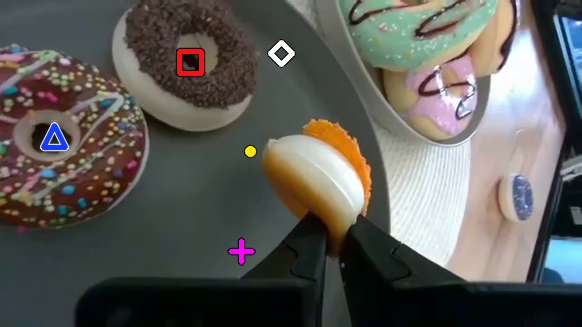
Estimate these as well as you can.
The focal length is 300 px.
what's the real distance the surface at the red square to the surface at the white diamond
51 mm.
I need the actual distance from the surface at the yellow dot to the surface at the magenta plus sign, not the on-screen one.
47 mm.
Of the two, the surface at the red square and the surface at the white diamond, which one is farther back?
The surface at the white diamond.
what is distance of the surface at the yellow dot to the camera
143 mm.
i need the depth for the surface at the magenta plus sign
135 mm.
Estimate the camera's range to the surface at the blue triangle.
86 mm.
